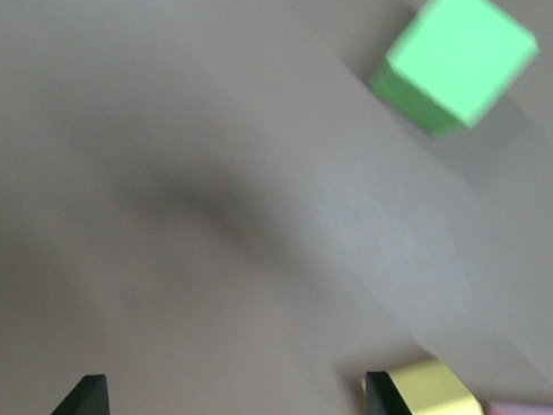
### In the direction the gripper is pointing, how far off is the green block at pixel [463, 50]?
0.09 m

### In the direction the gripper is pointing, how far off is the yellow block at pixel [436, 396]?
0.10 m

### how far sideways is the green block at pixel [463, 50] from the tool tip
right 0.12 m

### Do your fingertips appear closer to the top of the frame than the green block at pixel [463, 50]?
no

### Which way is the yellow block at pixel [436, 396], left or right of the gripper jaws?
right

